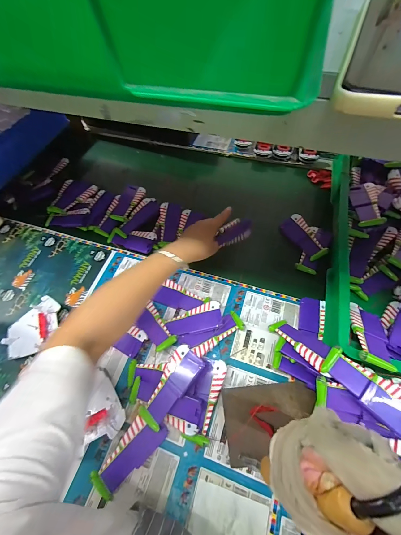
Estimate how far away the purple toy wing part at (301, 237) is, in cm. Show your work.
Edge pixels: (287, 219), (320, 258)
True span ≈ 11.3 cm
Span in the image = √((320 - 287)² + (258 - 219)²) = 51 px
Focal length ≈ 230 px
Distance = focal length × true span / span in the image = 230 × 11.3 / 51 = 51.0 cm
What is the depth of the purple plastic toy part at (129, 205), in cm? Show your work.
Edge pixels: (139, 187), (115, 220)
True span ≈ 10.6 cm
Span in the image = √((139 - 115)² + (220 - 187)²) = 41 px
Distance = focal length × true span / span in the image = 230 × 10.6 / 41 = 59.5 cm
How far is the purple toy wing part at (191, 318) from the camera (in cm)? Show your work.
Edge pixels: (169, 333), (220, 310)
True span ≈ 10.5 cm
Span in the image = √((220 - 169)² + (333 - 310)²) = 56 px
Distance = focal length × true span / span in the image = 230 × 10.5 / 56 = 43.1 cm
